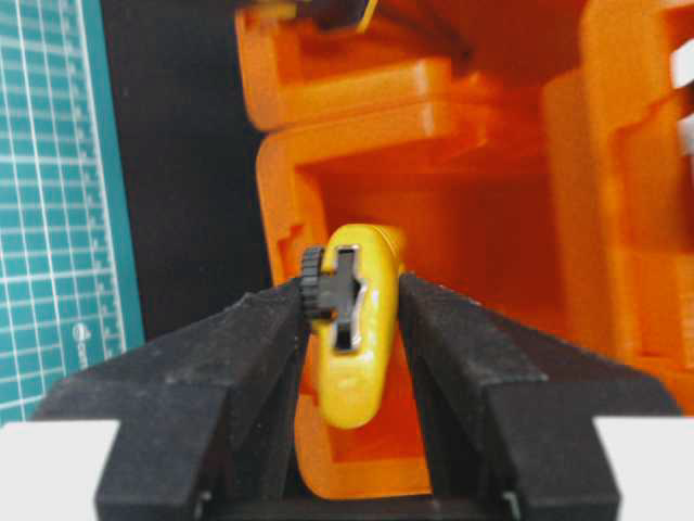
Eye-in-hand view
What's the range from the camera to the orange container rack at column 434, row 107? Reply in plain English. The distance from the camera to the orange container rack at column 434, row 107 is 18.6 cm.
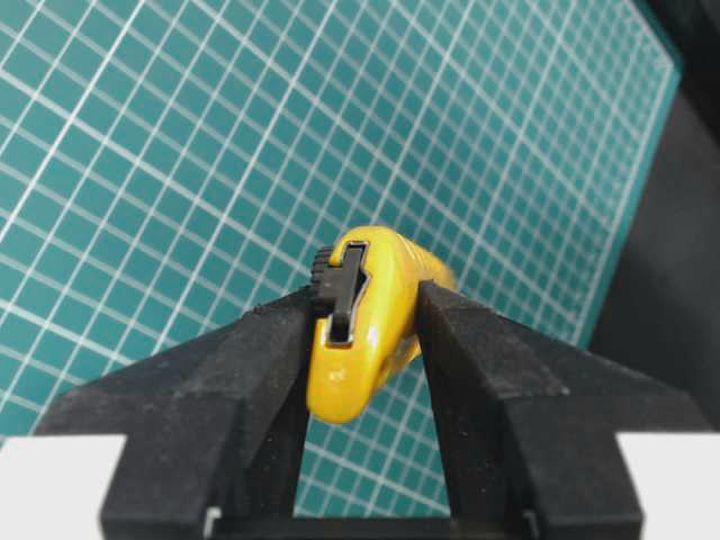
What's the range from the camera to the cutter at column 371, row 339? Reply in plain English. The distance from the camera to the cutter at column 371, row 339 is 13.0 cm.
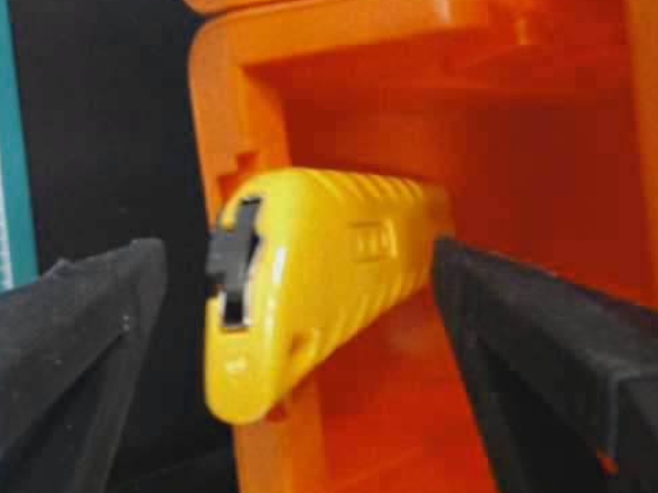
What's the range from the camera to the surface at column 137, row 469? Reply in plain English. The distance from the camera to the surface at column 137, row 469 is 31.9 cm.
